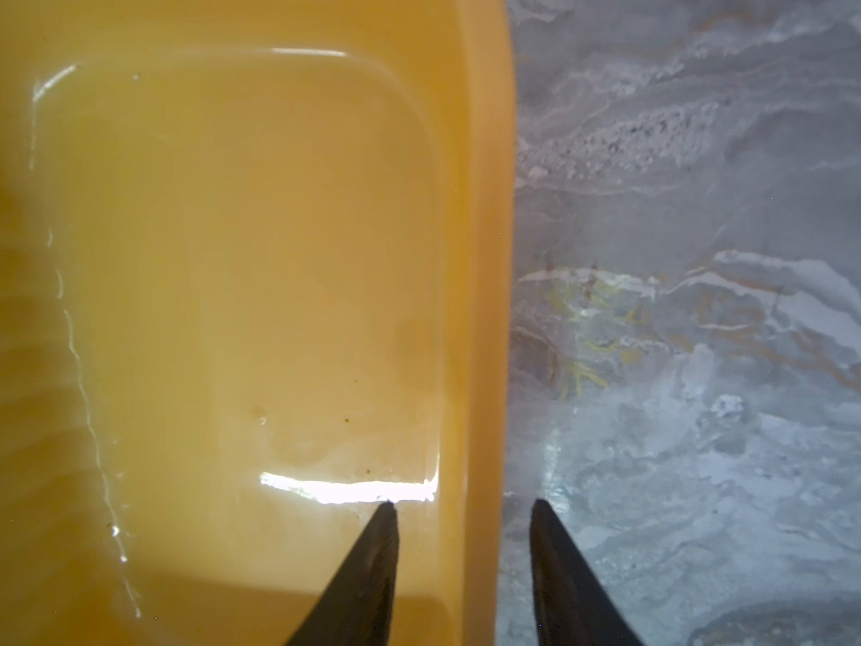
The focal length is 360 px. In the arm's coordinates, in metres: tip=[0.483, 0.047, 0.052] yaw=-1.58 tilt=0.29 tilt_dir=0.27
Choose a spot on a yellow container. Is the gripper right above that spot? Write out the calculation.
Yellow container: pixel (227, 180)
Where the gripper would land: (465, 450)
Offset right in the picture: about -0.073 m
Offset up in the picture: about 0.084 m
Picture right, in the arm's axes = (cos(yaw), sin(yaw)) = (cos(-1.58), sin(-1.58)) = (-0.009, -1.000)
Picture up, in the arm's axes = (-sin(yaw), cos(yaw)) = (1.000, -0.009)
Move = offset right * picture right + offset up * picture up = -0.073 * (-0.009, -1.000) + 0.084 * (1.000, -0.009) = (0.085, 0.072) m
Target = tip + move = (0.483, 0.047) + (0.085, 0.072) = (0.568, 0.119) m
Length of the move = sqrt(0.085^2 + 0.072^2) = 0.111 m
Lined up (within 0.02 m)? 0.111 >= 0.02, so no
